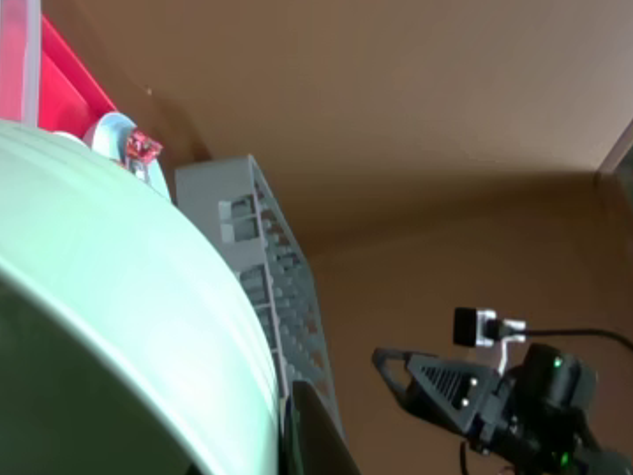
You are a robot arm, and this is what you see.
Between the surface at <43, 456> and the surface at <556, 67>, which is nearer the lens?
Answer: The surface at <43, 456>
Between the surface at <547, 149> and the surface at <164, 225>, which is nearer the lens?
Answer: The surface at <164, 225>
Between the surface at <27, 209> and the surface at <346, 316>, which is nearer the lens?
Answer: The surface at <27, 209>
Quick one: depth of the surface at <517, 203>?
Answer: 1266 millimetres
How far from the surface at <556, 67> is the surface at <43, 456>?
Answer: 901 millimetres
